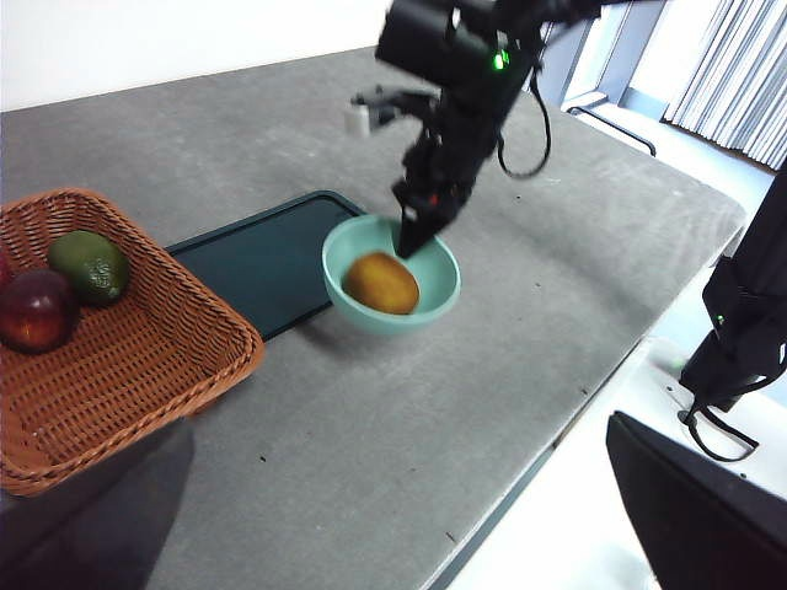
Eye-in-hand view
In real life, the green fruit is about 74 mm long.
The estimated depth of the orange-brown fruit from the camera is 516 mm.
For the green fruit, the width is 50 mm.
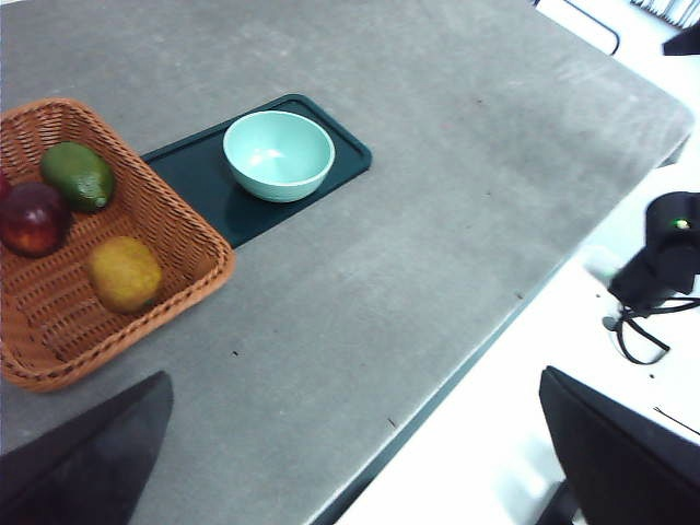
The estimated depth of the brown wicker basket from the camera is 463 mm.
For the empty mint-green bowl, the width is 125 mm.
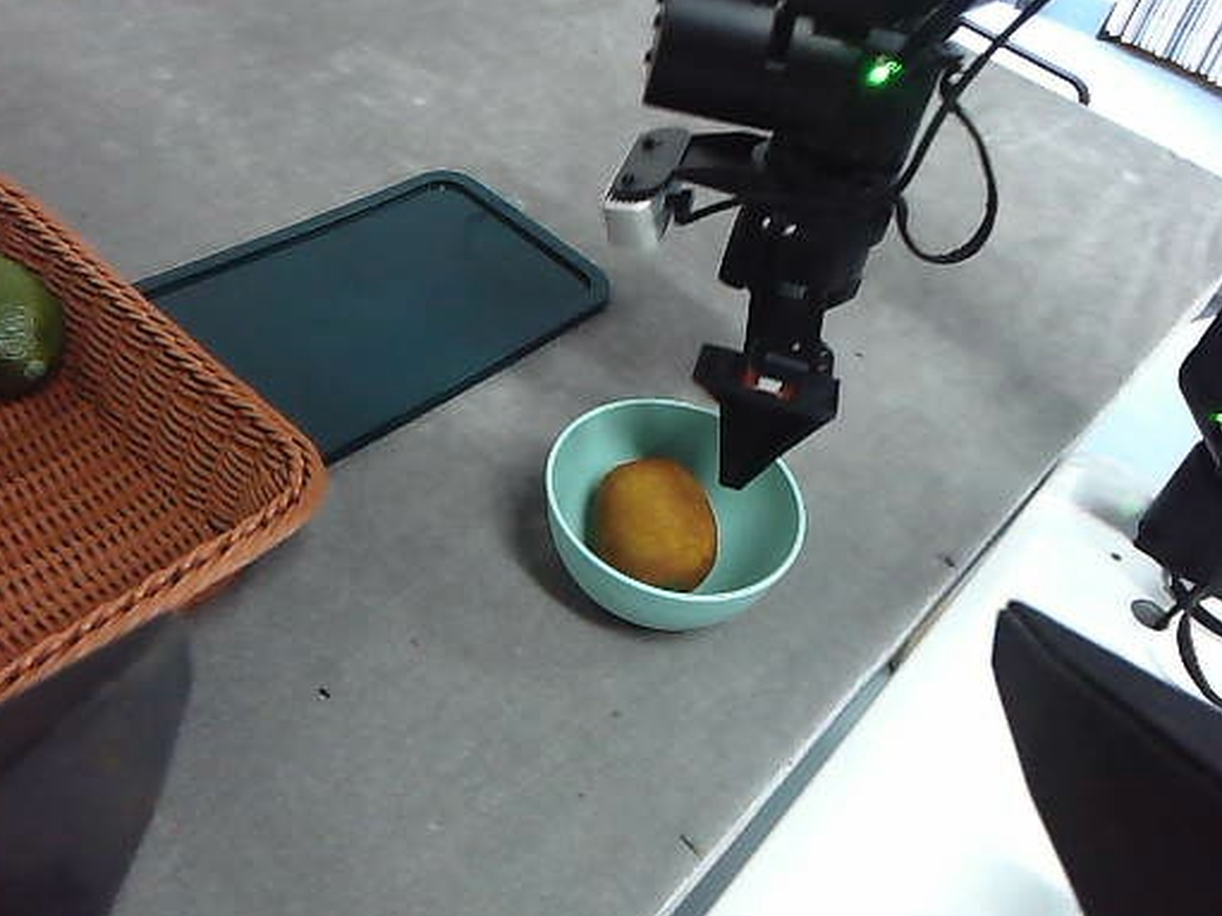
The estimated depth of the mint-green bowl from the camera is 470 mm.
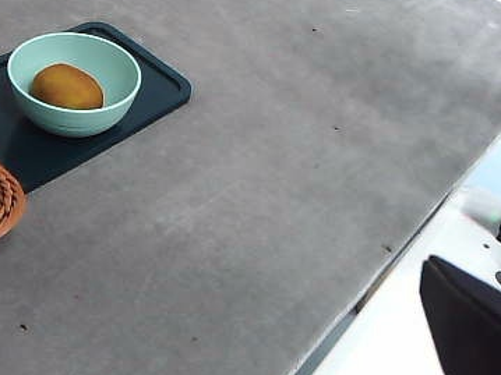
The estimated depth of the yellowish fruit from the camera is 574 mm.
